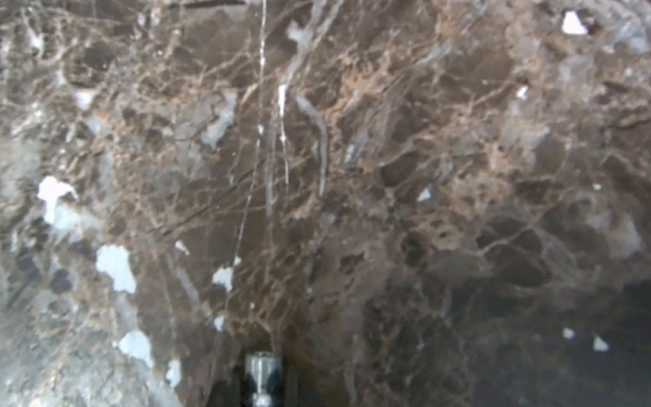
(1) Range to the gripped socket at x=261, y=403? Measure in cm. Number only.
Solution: 9.8
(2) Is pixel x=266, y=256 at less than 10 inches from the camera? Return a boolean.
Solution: true
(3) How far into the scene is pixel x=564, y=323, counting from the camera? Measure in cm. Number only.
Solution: 11.6
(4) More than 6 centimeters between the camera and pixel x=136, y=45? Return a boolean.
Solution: true
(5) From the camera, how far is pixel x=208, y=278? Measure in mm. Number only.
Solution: 102
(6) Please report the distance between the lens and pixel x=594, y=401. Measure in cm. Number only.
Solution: 11.6
